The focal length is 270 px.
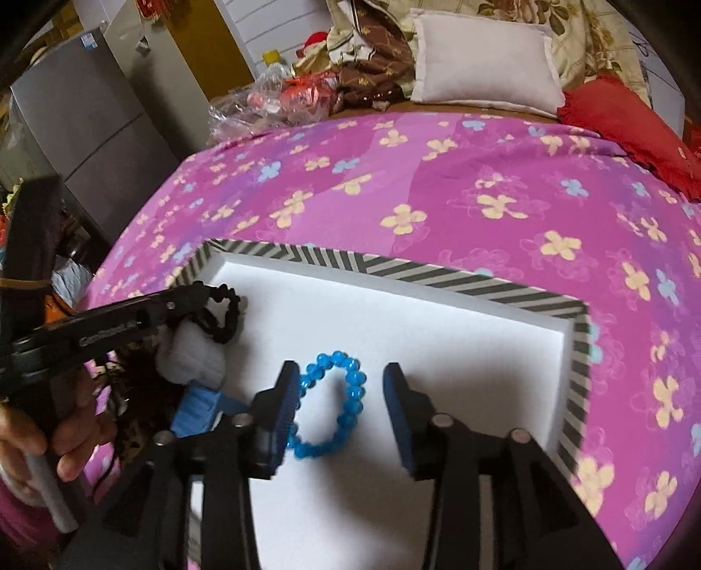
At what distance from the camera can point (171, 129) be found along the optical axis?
3.873 feet

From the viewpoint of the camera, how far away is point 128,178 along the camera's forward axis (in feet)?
2.878

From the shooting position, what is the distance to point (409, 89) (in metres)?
0.524

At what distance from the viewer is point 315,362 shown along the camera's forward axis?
17.8cm

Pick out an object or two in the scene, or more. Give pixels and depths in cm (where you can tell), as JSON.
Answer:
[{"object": "leopard-print bow", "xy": [136, 395], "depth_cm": 15.5}, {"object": "blue hair clip", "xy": [197, 408], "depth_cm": 13.0}, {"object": "blue bead bracelet", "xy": [338, 408]}]

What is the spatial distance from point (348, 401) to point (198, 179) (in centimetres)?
60.4

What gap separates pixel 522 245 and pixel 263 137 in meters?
0.640

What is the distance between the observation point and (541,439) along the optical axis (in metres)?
0.102

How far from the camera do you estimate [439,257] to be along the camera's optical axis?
19.9cm

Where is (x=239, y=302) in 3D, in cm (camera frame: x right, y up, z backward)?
(-9.0, -0.2, -23.4)

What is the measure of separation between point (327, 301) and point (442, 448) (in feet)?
0.484

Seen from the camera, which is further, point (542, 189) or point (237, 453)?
point (542, 189)

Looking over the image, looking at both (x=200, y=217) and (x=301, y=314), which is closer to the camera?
(x=301, y=314)

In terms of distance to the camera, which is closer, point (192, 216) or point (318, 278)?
point (318, 278)

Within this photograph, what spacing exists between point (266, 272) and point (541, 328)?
229mm

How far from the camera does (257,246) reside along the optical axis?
22.3 cm

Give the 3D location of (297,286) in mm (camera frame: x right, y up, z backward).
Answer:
(-34, 11, -221)

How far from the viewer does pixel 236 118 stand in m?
0.620
